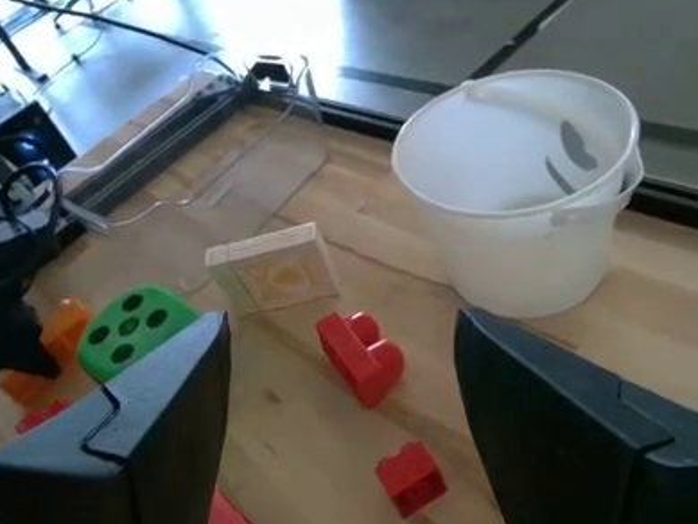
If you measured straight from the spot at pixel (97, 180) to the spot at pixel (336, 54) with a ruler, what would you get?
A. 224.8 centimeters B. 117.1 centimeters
A.
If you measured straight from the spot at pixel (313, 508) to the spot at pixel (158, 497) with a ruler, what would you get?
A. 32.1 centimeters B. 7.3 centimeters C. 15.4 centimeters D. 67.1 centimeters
A.
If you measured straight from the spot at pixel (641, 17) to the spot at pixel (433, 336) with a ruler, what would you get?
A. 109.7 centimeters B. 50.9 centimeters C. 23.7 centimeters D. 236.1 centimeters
D.
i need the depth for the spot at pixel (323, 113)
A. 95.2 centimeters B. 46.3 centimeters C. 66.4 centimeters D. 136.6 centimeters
C.
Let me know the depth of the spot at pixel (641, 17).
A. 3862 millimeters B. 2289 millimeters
B.
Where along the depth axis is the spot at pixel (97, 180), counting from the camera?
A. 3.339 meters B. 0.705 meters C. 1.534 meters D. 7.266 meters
B.
